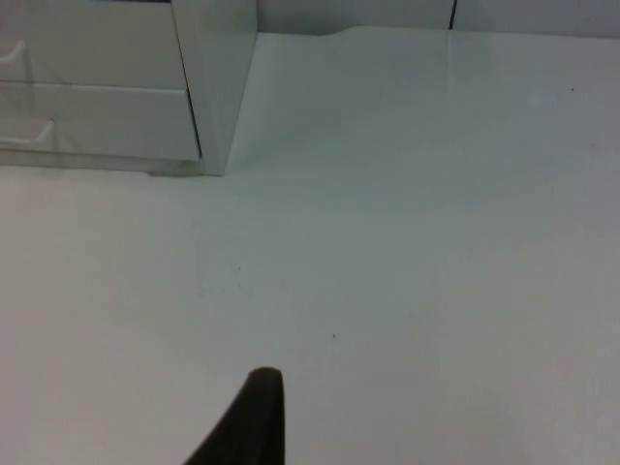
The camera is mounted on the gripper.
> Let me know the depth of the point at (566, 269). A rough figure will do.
478 millimeters
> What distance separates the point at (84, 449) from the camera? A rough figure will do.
388 millimeters
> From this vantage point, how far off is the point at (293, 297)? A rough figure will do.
463 millimeters
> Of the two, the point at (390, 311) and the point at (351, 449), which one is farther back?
the point at (390, 311)
